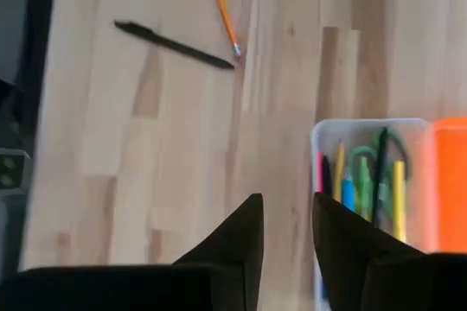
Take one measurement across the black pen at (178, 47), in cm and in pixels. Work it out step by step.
Actual size ≈ 14.3 cm
Edges: (115, 21), (229, 68)
Size in pixels = √((229 − 115)² + (68 − 21)²) = 123 px
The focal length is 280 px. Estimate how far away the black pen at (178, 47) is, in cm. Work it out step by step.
Depth = focal length × actual size ÷ size in pixels = 280 × 14.3 ÷ 123 = 32.6 cm
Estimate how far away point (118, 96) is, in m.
0.321
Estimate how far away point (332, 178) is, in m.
0.314
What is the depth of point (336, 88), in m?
0.332
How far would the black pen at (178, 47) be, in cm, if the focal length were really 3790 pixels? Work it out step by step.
Depth = focal length × actual size ÷ size in pixels = 3790 × 14.3 ÷ 123 = 440.6 cm
